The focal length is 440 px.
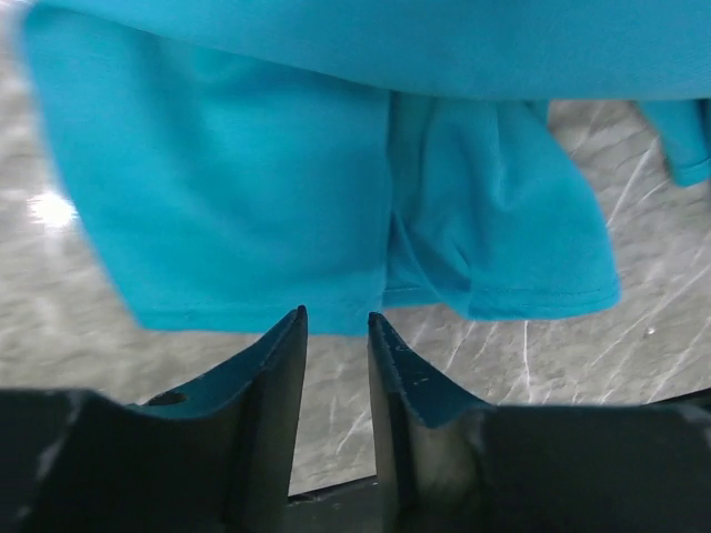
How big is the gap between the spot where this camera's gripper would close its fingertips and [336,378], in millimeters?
100

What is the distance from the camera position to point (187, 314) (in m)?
0.184

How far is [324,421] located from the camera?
0.832 ft

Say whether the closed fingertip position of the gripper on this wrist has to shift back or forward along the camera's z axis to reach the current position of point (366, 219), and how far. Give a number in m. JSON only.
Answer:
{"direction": "forward", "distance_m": 0.029}

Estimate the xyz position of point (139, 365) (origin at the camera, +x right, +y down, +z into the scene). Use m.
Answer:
(-0.103, 0.047, 0.208)

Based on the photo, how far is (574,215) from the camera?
0.186m

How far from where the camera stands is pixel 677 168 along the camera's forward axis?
0.210m

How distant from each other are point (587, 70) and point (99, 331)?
216mm

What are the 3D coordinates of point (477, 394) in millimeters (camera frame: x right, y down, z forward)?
(77, 79, 272)

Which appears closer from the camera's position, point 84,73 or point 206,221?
point 84,73

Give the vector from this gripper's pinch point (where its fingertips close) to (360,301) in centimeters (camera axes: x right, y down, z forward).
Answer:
(0.9, -0.3, 4.8)

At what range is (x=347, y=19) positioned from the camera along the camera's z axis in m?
0.120

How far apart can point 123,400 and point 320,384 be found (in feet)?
0.326

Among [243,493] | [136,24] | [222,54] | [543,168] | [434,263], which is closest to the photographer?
[243,493]

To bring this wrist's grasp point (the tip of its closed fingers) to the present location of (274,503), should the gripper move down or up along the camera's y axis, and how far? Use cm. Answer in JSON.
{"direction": "down", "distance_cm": 3.4}

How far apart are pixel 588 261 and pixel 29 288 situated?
0.799 ft

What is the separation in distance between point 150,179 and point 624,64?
0.157 m

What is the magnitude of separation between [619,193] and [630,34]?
0.116 metres

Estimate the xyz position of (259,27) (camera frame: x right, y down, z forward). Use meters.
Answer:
(-0.026, -0.067, 0.120)

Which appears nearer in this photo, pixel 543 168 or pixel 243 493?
pixel 243 493

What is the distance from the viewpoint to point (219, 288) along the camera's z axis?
0.585ft

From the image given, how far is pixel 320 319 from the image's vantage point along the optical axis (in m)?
0.199

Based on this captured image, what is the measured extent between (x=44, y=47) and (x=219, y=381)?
0.385 feet

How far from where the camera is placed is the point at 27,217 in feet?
0.543

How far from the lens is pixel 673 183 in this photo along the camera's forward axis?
0.227 metres

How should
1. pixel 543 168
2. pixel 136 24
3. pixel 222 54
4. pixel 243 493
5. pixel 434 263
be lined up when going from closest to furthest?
1. pixel 243 493
2. pixel 136 24
3. pixel 222 54
4. pixel 543 168
5. pixel 434 263

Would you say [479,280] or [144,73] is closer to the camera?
[144,73]
